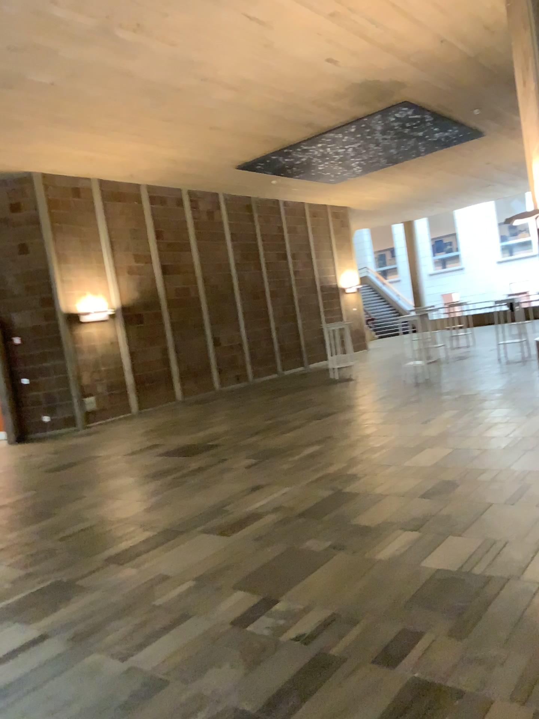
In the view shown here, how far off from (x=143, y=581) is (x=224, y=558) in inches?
20.3

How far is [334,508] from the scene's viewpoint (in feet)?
14.5

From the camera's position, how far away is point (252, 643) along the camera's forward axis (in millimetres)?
2736

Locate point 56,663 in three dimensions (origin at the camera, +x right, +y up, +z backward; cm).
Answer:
(-102, -145, -283)

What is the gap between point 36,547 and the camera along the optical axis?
4539 mm

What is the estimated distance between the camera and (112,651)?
2844 millimetres

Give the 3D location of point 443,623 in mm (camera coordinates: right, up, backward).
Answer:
(770, -1185, -2654)

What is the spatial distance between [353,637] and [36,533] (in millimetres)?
3163

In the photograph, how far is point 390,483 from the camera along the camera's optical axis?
15.7ft

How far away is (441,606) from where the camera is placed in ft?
9.19

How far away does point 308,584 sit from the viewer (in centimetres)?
325

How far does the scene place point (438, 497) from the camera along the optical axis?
4.30m

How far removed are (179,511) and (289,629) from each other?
2.20 m

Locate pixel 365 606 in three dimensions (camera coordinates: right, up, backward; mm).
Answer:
(460, -1215, -2906)

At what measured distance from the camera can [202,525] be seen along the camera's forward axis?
4.47m
